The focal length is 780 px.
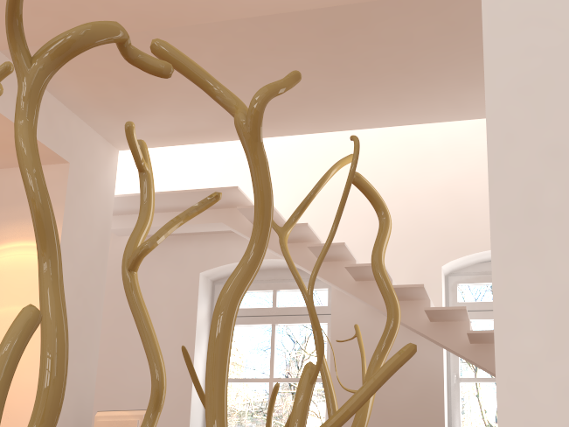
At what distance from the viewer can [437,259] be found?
6.83 metres

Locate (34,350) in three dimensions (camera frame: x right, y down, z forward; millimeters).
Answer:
(-1772, 971, 5471)

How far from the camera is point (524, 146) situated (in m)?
0.30

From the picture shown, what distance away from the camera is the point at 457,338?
19.4ft

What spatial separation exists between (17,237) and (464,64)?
3445mm

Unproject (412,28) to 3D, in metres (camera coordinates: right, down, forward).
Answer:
(0.77, -1.11, 4.74)

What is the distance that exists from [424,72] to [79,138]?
268 cm

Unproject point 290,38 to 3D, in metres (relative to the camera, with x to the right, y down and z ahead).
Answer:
(0.04, -1.08, 4.91)

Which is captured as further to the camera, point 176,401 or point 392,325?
point 176,401

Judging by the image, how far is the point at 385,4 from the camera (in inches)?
178

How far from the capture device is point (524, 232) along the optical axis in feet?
0.95

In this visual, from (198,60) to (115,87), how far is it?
762mm

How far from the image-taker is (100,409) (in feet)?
23.8

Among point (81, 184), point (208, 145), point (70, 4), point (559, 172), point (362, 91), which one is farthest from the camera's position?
point (208, 145)

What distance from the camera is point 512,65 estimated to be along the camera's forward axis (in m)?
0.31

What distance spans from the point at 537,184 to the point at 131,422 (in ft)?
16.9

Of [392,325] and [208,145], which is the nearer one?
[392,325]

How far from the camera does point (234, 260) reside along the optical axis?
738cm

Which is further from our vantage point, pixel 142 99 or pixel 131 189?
pixel 131 189

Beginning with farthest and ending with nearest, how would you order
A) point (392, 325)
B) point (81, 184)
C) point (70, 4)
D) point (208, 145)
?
point (208, 145), point (81, 184), point (70, 4), point (392, 325)

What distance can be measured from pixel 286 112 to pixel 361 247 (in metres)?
1.75

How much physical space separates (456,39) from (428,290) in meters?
2.60

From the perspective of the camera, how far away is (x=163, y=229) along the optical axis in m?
0.64
